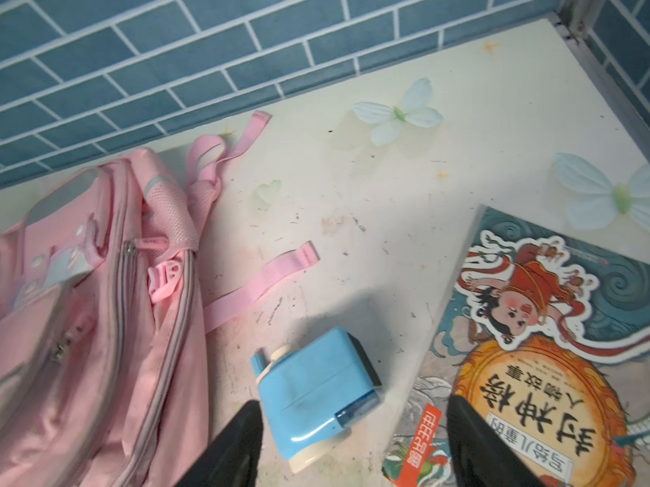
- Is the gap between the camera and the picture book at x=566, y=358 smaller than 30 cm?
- Yep.
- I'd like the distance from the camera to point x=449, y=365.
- 21.8 cm.
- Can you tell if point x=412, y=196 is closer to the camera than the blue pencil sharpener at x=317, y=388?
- Nope.
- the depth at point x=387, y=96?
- 36.8 cm.
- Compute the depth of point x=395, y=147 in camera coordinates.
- 33.0 cm.
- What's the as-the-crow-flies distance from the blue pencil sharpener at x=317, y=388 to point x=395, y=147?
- 26.2 cm.
